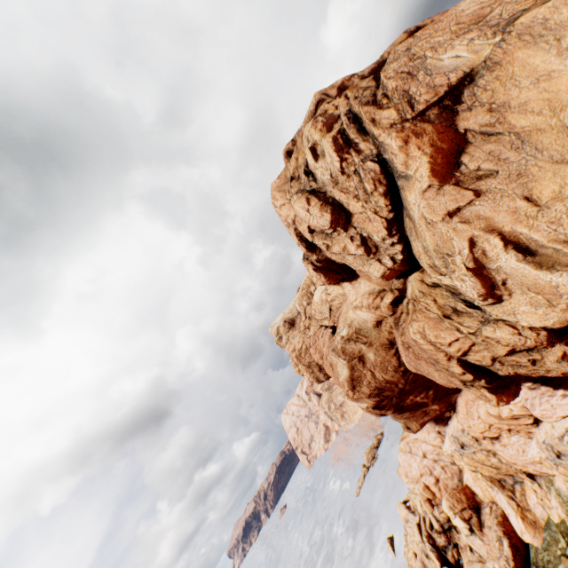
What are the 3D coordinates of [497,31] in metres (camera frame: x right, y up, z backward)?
(10.63, 12.57, -14.14)

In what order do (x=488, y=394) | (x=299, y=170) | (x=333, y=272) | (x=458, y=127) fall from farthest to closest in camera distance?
(x=333, y=272) → (x=299, y=170) → (x=488, y=394) → (x=458, y=127)

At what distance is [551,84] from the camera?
12062 mm

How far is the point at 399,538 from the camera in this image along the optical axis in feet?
157

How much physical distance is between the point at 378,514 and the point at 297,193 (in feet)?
227

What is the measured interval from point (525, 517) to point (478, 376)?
75.9 feet

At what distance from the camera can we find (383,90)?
1733 centimetres

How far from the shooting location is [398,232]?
17250mm

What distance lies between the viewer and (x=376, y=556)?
168 feet

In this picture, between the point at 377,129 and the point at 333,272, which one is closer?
the point at 377,129

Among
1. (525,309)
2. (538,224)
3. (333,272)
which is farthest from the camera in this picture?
(333,272)

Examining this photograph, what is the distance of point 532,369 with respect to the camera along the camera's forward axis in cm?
1528

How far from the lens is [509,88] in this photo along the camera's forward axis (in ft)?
44.3

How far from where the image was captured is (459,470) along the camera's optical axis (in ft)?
118

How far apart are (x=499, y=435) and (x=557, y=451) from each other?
4275mm

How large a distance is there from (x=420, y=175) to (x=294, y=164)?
37.5 ft

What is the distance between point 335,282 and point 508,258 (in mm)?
15251

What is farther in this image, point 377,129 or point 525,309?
point 377,129

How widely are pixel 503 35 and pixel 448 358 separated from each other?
55.7 feet

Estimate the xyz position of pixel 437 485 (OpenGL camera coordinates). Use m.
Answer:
(20.18, -26.34, -37.22)

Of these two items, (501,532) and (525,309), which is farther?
(501,532)

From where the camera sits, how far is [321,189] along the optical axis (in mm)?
19219

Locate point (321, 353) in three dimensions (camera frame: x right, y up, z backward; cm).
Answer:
(909, -1679, -6844)
